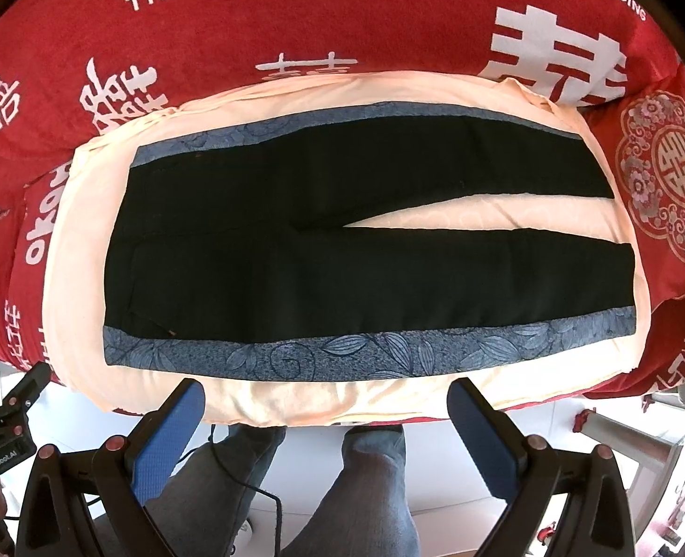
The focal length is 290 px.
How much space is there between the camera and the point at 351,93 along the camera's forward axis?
0.390m

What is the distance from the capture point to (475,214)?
0.325 meters

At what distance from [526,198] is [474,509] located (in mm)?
994

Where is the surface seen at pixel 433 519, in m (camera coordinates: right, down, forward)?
(0.326, 0.800, 0.687)

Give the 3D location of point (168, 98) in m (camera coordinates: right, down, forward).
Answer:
(-0.291, -0.320, 0.360)

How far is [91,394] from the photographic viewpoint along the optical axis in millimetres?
338

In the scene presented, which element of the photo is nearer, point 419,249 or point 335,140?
point 419,249

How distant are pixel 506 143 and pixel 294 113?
319 mm

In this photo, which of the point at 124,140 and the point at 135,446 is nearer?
the point at 135,446

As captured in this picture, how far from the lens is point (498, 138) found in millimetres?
344

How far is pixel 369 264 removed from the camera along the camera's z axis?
0.294 metres

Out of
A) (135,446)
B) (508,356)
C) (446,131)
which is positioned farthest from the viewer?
(446,131)

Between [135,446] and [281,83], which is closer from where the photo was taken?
[135,446]

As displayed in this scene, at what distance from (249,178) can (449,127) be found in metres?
0.288

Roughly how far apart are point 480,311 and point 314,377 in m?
0.199

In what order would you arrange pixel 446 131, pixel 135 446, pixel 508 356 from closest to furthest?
pixel 135 446
pixel 508 356
pixel 446 131

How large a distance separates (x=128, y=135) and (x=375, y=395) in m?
0.622

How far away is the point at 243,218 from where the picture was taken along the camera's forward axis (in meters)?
0.335

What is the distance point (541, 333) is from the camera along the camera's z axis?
28.9cm

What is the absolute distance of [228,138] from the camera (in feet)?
1.260

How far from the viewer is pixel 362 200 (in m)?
0.330

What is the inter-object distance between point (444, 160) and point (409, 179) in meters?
0.061

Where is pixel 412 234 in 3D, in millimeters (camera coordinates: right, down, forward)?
(77, -48, 308)
